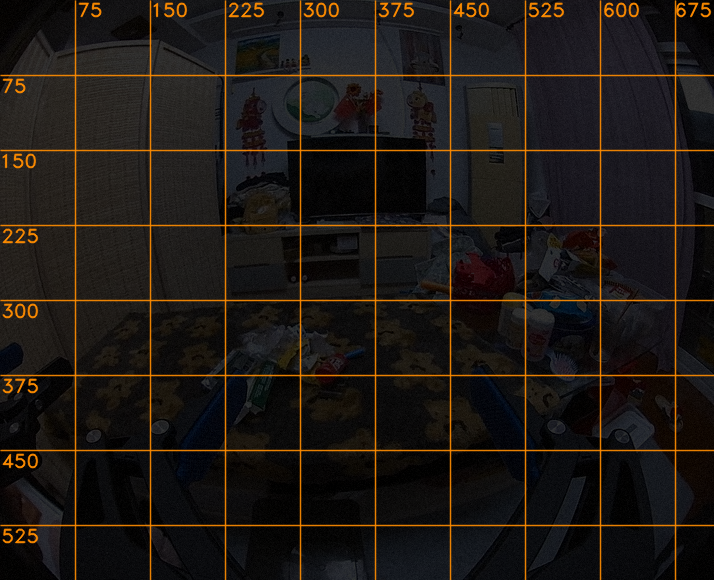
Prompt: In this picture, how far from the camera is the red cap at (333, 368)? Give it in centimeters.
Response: Roughly 44.1 cm

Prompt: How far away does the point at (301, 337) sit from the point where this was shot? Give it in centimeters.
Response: Roughly 51.3 cm

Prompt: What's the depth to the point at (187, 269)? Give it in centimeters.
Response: Roughly 102.6 cm

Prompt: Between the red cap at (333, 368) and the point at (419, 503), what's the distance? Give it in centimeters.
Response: Roughly 44.0 cm

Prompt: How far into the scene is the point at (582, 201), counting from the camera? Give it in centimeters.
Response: Roughly 135.3 cm

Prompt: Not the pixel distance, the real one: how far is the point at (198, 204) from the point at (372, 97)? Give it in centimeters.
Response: Roughly 161.5 cm

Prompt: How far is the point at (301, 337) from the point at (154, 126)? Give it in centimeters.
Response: Roughly 97.0 cm

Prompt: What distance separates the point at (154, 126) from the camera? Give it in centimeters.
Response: Roughly 66.9 cm

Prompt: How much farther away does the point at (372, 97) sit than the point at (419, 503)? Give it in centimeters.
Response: Roughly 128.2 cm

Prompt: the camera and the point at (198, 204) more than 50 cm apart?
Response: Yes

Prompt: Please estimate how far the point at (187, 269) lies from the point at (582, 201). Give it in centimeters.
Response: Roughly 239.0 cm

